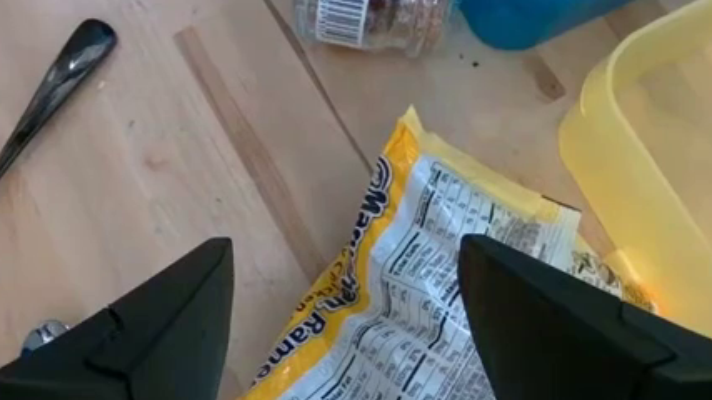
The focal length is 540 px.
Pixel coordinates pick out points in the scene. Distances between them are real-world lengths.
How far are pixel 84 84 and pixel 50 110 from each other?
1.9cm

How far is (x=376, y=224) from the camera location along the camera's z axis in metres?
0.188

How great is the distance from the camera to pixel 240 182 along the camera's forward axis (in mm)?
226

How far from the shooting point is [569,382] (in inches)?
3.14

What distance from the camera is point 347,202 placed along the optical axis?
22.5 cm

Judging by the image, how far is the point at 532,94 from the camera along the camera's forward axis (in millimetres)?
231

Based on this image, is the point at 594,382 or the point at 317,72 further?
the point at 317,72

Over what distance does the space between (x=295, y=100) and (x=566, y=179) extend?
0.115m

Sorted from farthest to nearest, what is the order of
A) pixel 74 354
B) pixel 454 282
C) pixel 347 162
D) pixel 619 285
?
pixel 347 162
pixel 619 285
pixel 454 282
pixel 74 354

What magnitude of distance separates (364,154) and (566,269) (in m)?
0.088

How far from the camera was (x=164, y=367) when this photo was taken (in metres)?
0.067

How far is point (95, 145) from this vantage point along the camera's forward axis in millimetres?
227

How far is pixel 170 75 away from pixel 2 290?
11.7 cm

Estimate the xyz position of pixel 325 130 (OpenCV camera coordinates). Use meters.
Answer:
(-0.013, -0.029, 0.229)

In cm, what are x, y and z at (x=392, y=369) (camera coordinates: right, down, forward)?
(1.1, 5.1, 16.7)

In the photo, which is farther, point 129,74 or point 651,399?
point 129,74

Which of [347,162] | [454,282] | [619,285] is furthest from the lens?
[347,162]

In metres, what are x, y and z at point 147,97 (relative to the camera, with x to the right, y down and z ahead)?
(-0.092, -0.045, 0.230)

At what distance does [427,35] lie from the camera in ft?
0.679

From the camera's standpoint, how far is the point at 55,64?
0.227 meters

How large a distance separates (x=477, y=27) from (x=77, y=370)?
0.206 meters

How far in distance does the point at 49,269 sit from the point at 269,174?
4.02 inches

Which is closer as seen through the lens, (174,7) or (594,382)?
(594,382)
